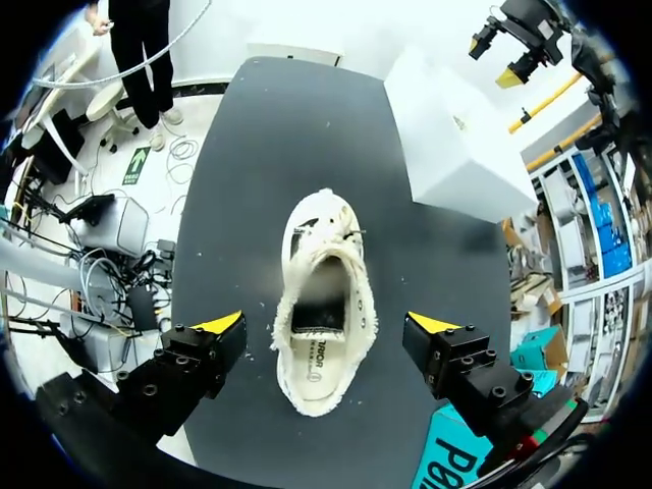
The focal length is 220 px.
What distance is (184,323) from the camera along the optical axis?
20.9 centimetres

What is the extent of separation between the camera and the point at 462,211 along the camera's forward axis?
37.5 centimetres

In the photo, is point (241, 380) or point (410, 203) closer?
point (241, 380)

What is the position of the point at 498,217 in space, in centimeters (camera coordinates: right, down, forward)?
(39.8, -5.7, 38.1)

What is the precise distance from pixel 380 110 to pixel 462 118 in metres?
0.357

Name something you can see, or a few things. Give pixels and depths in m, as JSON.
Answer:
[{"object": "shoe", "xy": [321, 305], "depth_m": 0.201}]

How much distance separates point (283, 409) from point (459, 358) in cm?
24.9

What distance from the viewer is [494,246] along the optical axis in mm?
399

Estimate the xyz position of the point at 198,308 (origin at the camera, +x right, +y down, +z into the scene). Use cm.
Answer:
(-15.7, 8.1, 22.0)

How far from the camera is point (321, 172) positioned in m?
0.316

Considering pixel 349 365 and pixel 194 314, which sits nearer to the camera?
pixel 349 365

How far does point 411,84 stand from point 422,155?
18.0 centimetres

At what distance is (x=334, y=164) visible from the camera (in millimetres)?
327

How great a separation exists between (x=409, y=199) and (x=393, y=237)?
0.084 m

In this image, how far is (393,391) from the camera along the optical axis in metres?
0.252

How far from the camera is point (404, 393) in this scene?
25.5cm

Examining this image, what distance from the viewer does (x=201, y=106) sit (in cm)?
109.1

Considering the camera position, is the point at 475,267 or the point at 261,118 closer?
the point at 261,118
